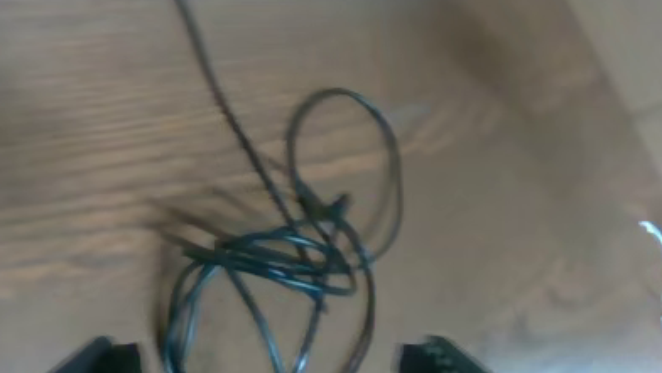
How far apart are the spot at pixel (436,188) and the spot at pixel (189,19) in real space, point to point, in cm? approx. 28.1 cm
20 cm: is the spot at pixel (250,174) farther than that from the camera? yes
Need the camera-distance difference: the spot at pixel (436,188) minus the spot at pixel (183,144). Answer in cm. approx. 15.9 cm
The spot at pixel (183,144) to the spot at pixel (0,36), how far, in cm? approx. 13.9 cm
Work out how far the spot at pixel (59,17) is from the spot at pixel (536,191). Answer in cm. approx. 53.0 cm
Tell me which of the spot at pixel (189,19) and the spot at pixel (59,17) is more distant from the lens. the spot at pixel (189,19)
